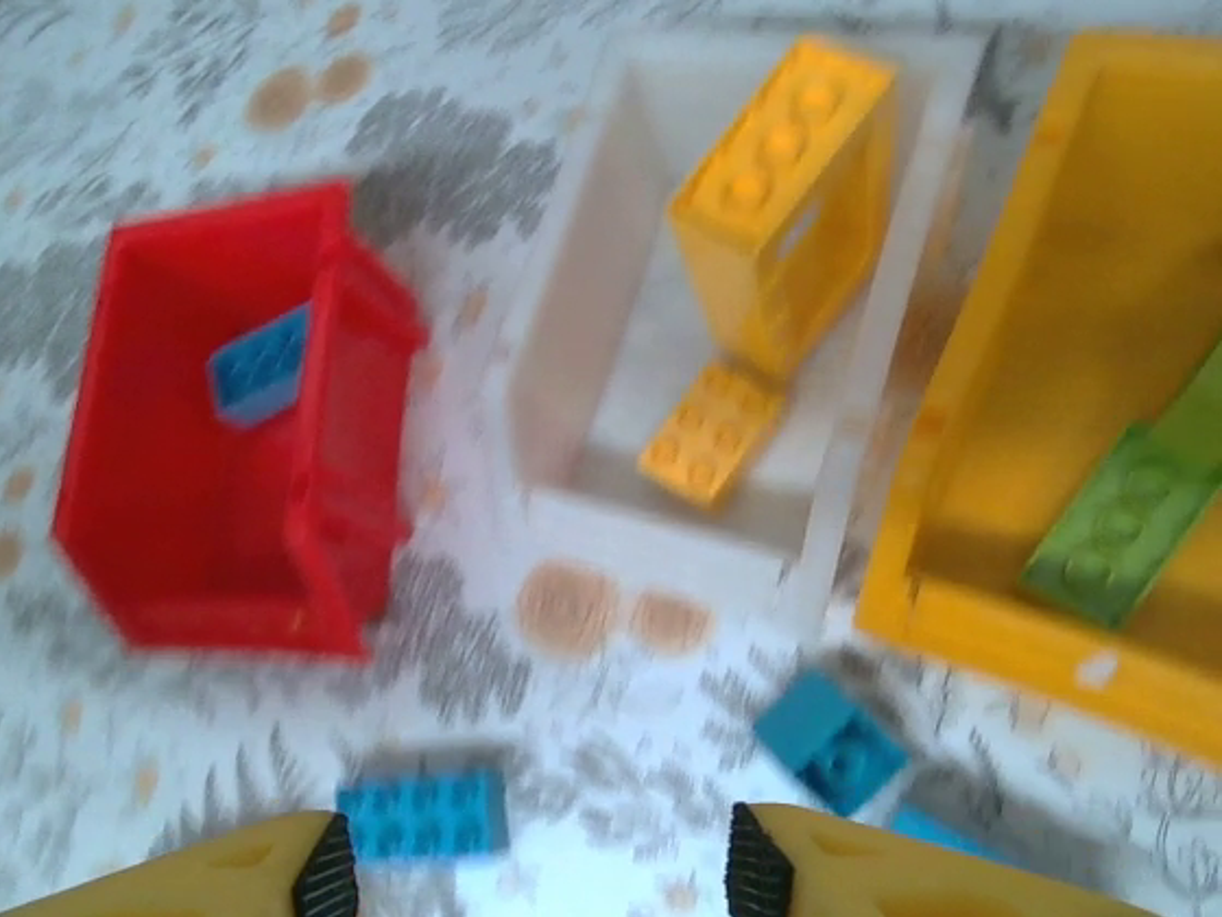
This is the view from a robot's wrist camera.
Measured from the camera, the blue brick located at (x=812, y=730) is 26.6 centimeters away.
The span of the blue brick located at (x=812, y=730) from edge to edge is 4.1 centimeters.
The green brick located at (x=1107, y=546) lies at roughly 26.3 centimeters from the camera.
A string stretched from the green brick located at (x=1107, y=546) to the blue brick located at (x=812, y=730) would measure 10.8 centimeters.
